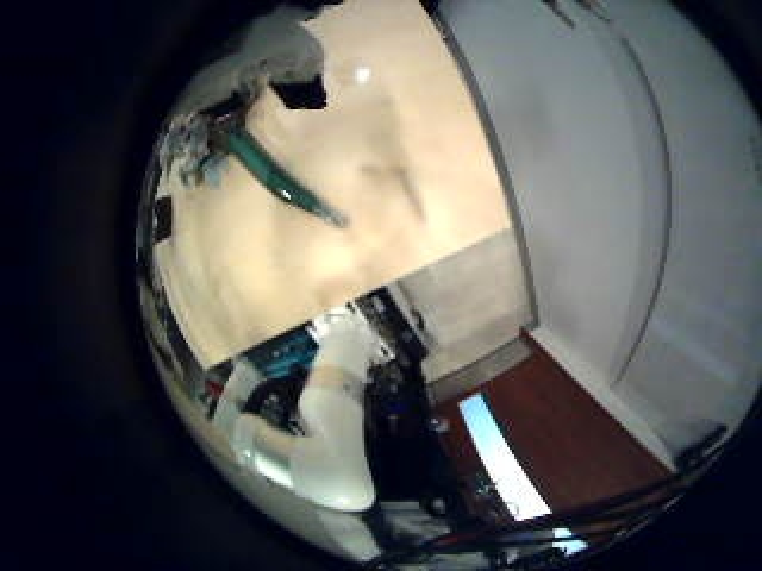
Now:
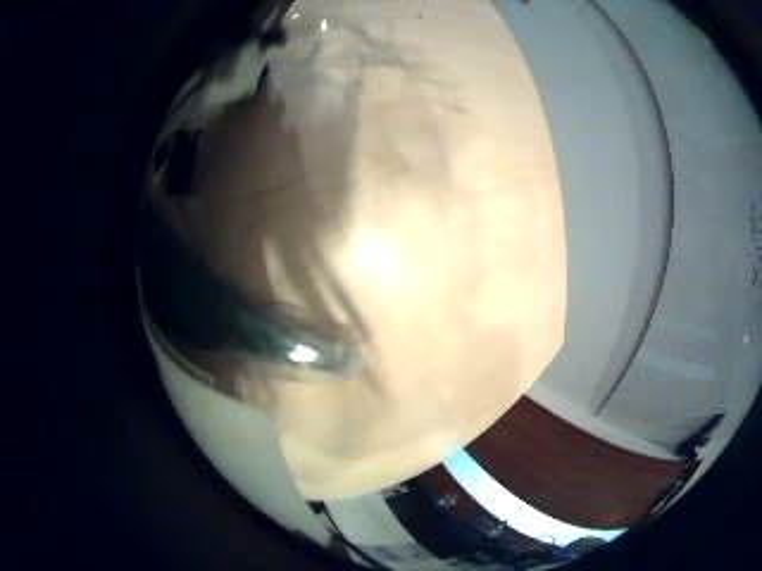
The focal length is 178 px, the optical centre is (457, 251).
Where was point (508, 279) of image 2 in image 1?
[431, 157]
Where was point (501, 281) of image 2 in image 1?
[426, 157]
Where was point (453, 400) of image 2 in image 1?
[406, 212]
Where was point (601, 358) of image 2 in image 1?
[616, 316]
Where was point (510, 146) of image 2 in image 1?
[430, 105]
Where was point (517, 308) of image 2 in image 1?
[440, 173]
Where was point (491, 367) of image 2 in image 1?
[427, 201]
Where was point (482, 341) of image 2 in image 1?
[419, 182]
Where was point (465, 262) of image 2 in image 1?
[407, 148]
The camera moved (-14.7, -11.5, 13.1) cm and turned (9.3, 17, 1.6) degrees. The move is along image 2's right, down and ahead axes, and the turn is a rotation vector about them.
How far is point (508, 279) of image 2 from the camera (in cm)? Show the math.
In image 1: (431, 157)
Lens distortion: small
With the camera's turn undone = (431, 157) rotated by (-9.3, -17, -1.6) degrees = (374, 186)
Disparity in x = 374 − 508 = -134 px
Pixels from centre = 374 − 457 = -83 px
Depth = (focal length × move right − pixels from centre × move ahead) ÷ disparity = (178 × (-14.7) − (-83) × 13.1) ÷ (-134) = (-2616.6 − (-1087.3)) ÷ (-134) = -1529.3 ÷ (-134) = 11.4 cm
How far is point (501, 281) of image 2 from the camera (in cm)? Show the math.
In image 1: (426, 157)
Lens distortion: small
With the camera's turn undone = (426, 157) rotated by (-9.3, -17, -1.6) degrees = (369, 186)
Disparity in x = 369 − 501 = -132 px
Pixels from centre = 369 − 457 = -88 px
Depth = (focal length × move right − pixels from centre × move ahead) ÷ disparity = (178 × (-14.7) − (-88) × 13.1) ÷ (-132) = (-2616.6 − (-1152.8)) ÷ (-132) = -1463.8 ÷ (-132) = 11.1 cm
